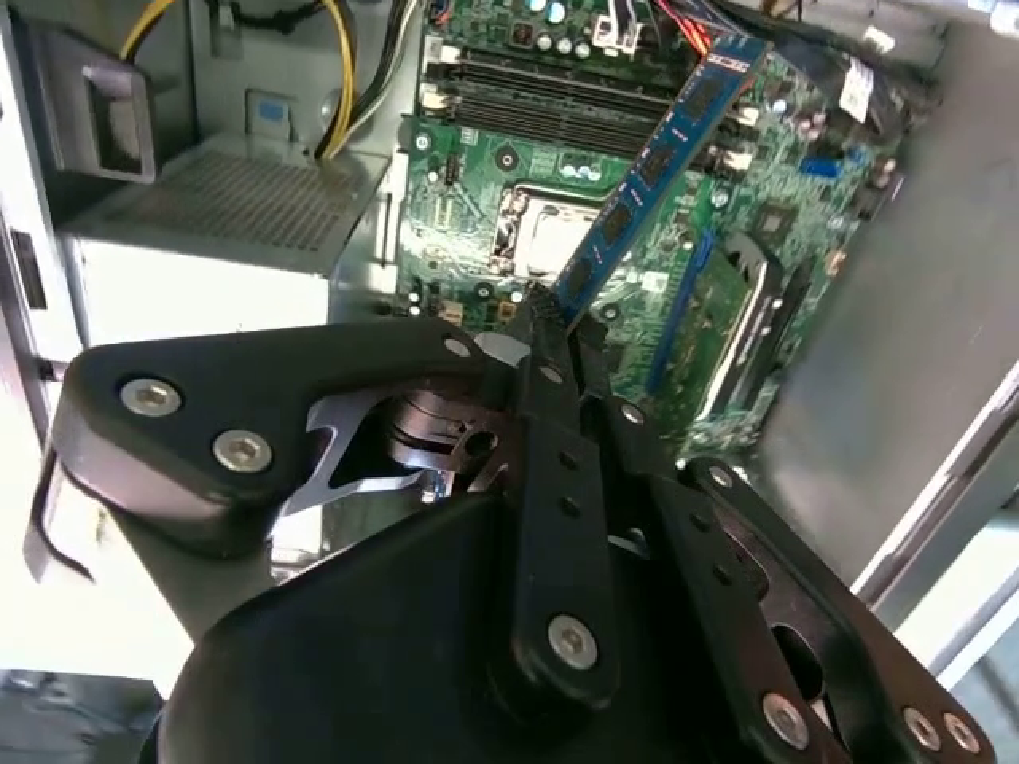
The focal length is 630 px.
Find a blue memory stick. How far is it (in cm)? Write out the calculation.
Position in the image: (723, 72)
Endpoints: (560, 303), (748, 38)
Size in pixels = sqrt((748 - 560)**2 + (303 - 38)**2) = 325 px
Actual size ~ 7.5 cm
Distance = focal length * actual size / size in pixels = 630 * 7.5 / 325 = 14.5 cm
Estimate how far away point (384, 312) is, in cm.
37.3
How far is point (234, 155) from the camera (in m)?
0.289
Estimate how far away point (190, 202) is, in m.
0.232
